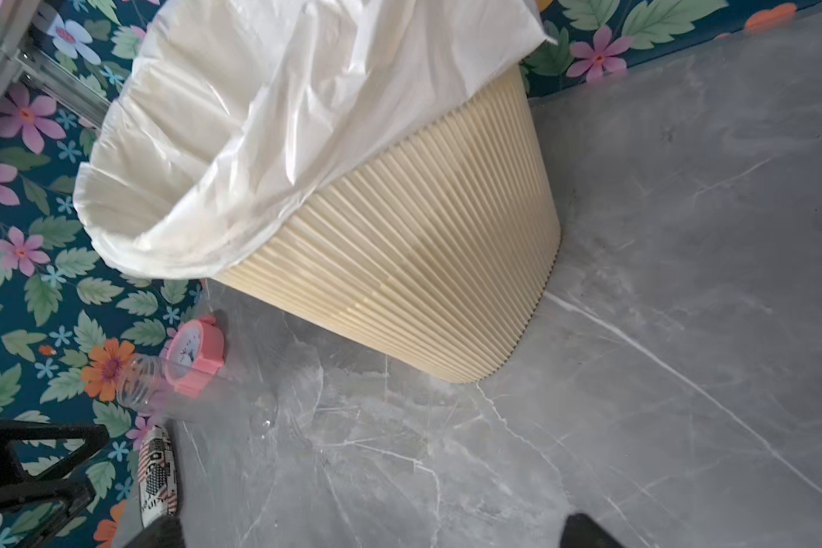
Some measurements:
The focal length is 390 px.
Is the target, the cream ribbed bin near (410, 258), left or right of where the fingers are?
right
How far should I advance the hand so its fingertips are level with the cream ribbed bin near (410, 258)? Use cm.
13.7
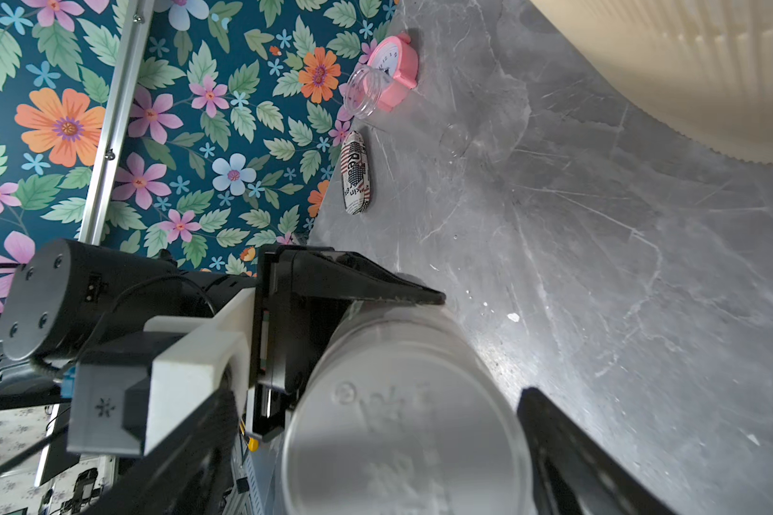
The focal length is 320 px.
Is the target, the cream ribbed bin near (686, 22), left or right of where the fingers are?
right
How far should I advance the hand so its fingertips are level with the cream ribbed bin near (686, 22)? Use cm.
6.4
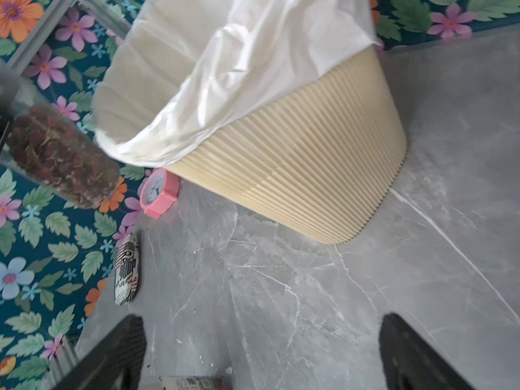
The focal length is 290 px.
Is the target, the cream ribbed bin near (306, 160), left or right of where the fingers are?
right
How far should I advance the hand so its fingertips are level with the cream ribbed bin near (306, 160)? Use cm.
17.8
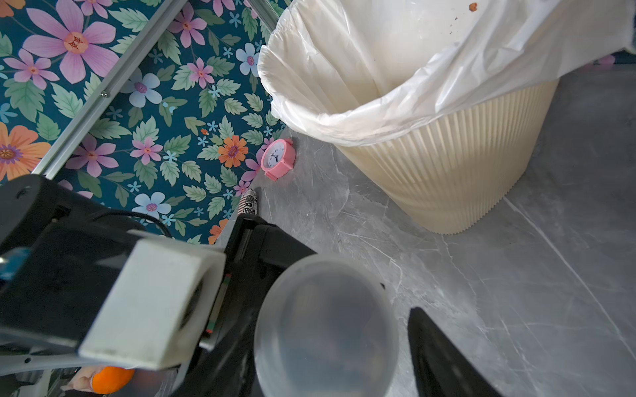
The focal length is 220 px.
Is the target, the cream ribbed bin near (449, 168), left or right of where the fingers are?
right
How far should I advance the hand so its fingertips are level with the cream ribbed bin near (449, 168)? Use cm.
11.9
